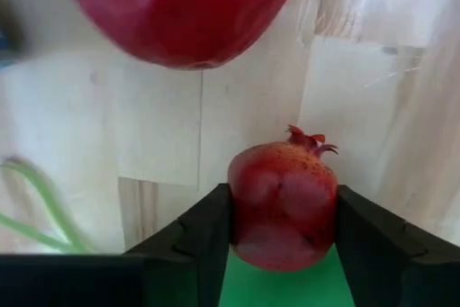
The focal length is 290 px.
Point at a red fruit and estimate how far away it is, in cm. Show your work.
Location: (282, 180)
Opposite edges: (280, 141), (287, 270)
Size in pixels = √((287 − 280)² + (270 − 141)²) = 129 px
True size ≈ 4.4 cm
Distance from the camera = focal length × true size ÷ size in pixels = 290 × 4.4 ÷ 129 = 9.9 cm
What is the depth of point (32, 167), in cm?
15.6
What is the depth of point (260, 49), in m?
0.12
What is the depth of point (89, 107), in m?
0.14
